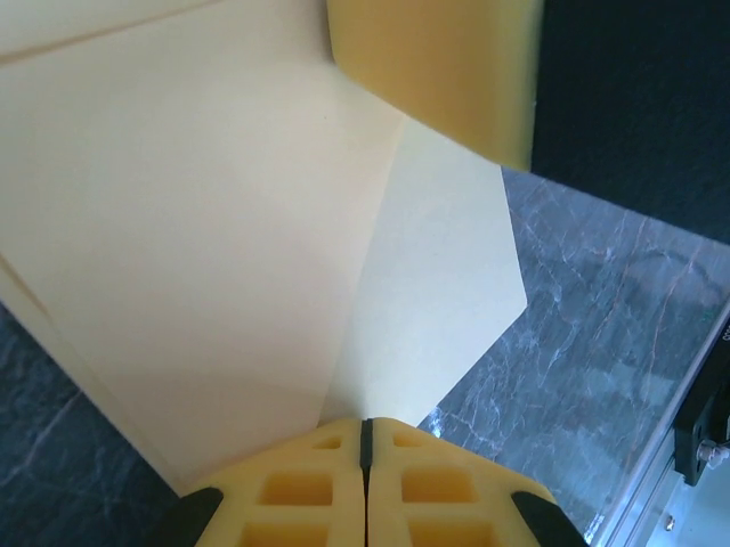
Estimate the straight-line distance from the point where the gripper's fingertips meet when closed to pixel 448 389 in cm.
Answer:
2.9

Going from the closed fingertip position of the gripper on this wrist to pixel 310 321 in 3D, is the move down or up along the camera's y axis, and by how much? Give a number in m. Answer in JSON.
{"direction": "up", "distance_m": 0.026}

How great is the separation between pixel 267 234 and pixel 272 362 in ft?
0.074

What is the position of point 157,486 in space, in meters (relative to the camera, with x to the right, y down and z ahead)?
(-0.031, 0.033, 0.069)

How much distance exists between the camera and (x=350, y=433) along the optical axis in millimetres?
82

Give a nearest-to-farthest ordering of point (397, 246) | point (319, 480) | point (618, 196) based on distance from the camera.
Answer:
point (618, 196)
point (319, 480)
point (397, 246)

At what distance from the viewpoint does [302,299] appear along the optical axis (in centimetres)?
7.9

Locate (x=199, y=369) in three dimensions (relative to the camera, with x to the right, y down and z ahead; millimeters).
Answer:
(-25, 15, 69)

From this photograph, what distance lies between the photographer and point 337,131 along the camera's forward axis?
0.253 feet

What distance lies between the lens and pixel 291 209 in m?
0.074

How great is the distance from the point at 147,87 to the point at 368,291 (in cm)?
5.1

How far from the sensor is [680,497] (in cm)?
31.0

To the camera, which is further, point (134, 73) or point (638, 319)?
point (638, 319)

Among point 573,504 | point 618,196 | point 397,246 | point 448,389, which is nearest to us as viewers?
point 618,196

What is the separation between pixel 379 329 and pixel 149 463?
47 millimetres

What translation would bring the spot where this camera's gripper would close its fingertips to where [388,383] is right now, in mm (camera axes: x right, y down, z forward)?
(5, -11, 4)

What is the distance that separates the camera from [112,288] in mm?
59

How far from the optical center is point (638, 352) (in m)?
0.201

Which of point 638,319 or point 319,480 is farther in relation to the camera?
point 638,319

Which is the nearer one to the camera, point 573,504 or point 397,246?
point 397,246

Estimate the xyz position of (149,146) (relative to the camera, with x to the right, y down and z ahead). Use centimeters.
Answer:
(-2.8, -1.7, 5.9)

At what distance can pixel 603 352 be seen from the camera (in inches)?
6.86

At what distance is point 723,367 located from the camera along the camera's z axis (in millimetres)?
295

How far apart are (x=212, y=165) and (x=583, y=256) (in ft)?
0.412

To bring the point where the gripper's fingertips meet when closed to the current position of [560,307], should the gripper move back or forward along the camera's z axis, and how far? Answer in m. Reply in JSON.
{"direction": "forward", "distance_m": 0.050}

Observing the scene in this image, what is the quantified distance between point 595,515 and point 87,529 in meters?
0.220
